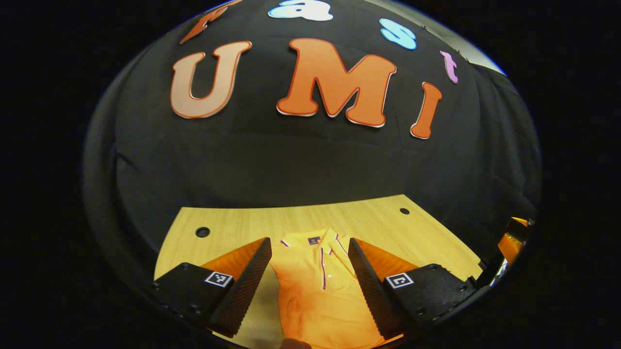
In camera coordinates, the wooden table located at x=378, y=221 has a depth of 56.6 centimetres.
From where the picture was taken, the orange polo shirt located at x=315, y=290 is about 27.8 centimetres away.
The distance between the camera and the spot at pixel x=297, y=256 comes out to 38.5 centimetres.
